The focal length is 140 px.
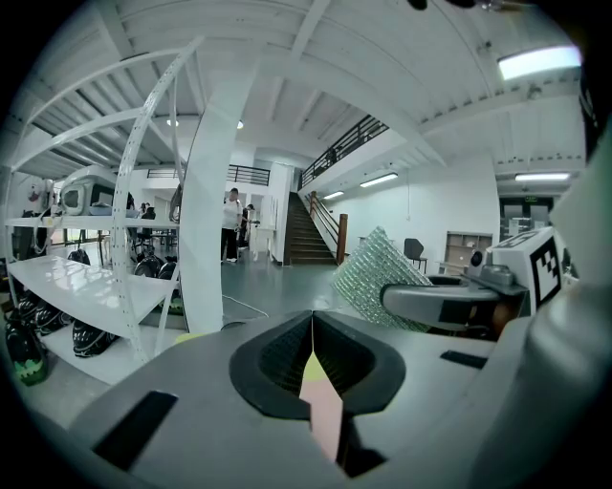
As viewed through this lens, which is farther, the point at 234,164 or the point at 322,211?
the point at 234,164

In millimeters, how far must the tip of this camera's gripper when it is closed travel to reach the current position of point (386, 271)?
73

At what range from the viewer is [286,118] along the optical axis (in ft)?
15.834

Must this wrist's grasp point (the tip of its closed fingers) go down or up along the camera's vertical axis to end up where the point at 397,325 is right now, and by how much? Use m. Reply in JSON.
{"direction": "down", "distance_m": 0.035}

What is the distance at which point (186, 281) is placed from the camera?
726 millimetres

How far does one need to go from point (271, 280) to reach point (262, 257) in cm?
146.5

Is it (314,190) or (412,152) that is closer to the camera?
(412,152)

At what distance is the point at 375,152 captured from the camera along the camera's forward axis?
8.111ft

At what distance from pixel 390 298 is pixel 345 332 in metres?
0.068

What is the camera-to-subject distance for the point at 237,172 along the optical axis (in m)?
5.373

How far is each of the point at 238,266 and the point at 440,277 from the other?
281.3cm

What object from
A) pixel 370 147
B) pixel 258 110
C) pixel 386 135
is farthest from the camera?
pixel 258 110

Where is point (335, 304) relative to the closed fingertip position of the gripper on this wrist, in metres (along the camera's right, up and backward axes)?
(0.288, -0.678, -1.464)

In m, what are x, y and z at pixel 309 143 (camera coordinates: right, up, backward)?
(-0.008, 4.434, -5.822)

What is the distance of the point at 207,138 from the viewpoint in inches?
27.15

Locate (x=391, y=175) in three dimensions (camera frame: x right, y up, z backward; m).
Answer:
(1.864, 1.503, -2.859)

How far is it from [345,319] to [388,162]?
383.5cm

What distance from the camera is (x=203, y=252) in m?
0.782

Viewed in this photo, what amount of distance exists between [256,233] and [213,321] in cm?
261.9

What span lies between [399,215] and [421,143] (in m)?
1.841

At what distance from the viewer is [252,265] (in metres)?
2.680

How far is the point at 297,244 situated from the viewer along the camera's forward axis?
11.623ft

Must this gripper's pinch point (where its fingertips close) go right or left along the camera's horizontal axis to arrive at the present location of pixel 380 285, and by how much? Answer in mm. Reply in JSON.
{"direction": "right", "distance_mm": 62}

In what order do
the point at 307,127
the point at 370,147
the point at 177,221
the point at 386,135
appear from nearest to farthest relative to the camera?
the point at 177,221 < the point at 386,135 < the point at 370,147 < the point at 307,127

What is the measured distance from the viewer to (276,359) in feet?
0.214

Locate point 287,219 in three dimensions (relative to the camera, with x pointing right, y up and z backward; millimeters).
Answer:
(-481, 479, -3088)

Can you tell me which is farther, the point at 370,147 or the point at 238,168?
the point at 238,168
